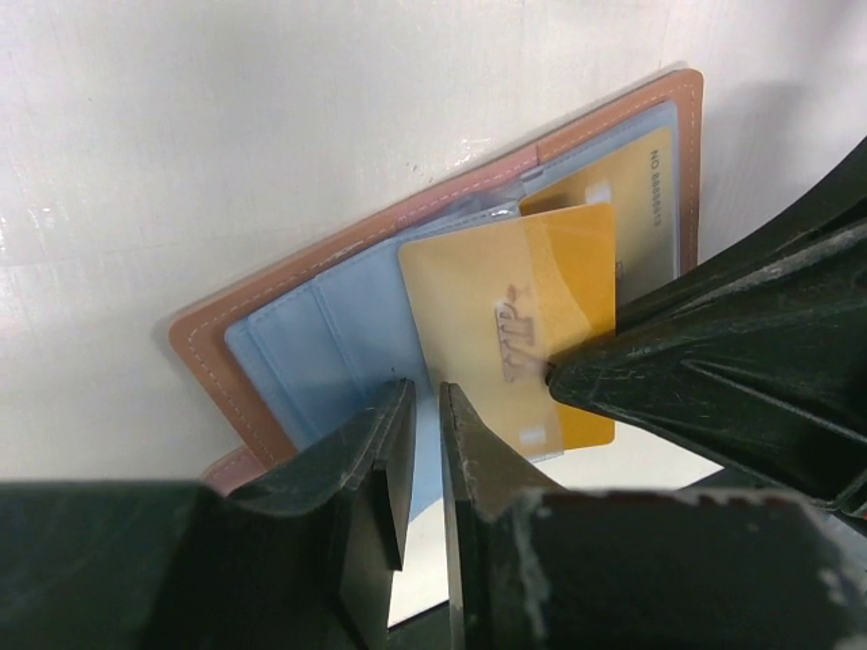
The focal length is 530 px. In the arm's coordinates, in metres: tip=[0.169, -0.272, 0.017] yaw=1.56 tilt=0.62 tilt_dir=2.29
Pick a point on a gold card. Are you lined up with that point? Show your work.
Gold card: pixel (501, 327)
Spot straight below the gripper: (416, 380)
Gap right in the picture: about 0.024 m
Gap up in the picture: about 0.013 m
Picture right, in the arm's axes = (cos(yaw), sin(yaw)) = (cos(1.56), sin(1.56)) = (0.011, 1.000)
Picture up, in the arm's axes = (-sin(yaw), cos(yaw)) = (-1.000, 0.011)
Move = gap right * picture right + gap up * picture up = 0.024 * (0.011, 1.000) + 0.013 * (-1.000, 0.011) = (-0.013, 0.024) m
Goal = tip + move = (0.169, -0.272) + (-0.013, 0.024) = (0.156, -0.248) m
Length of the move = sqrt((-0.013)^2 + 0.024^2) = 0.027 m
Lined up (within 0.02 m)? 0.027 >= 0.02, so no
